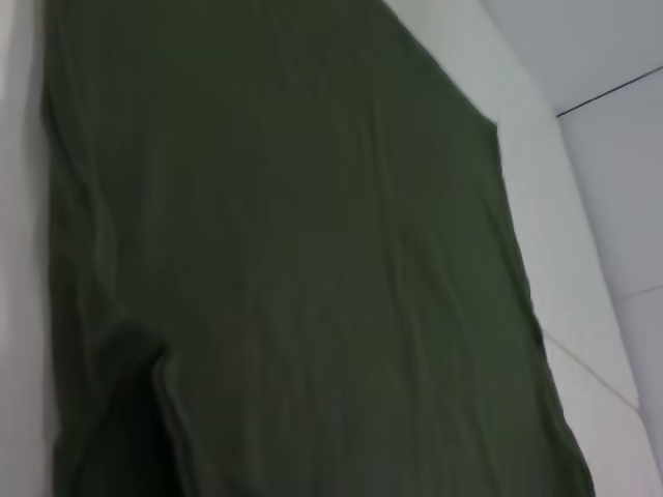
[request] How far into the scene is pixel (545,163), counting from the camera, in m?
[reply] 0.958 m
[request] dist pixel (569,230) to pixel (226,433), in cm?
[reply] 79.8 cm
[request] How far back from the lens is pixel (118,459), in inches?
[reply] 7.8 in
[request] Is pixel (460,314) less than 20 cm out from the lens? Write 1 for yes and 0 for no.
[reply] 0
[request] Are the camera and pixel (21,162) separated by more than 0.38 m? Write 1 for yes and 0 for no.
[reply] 0
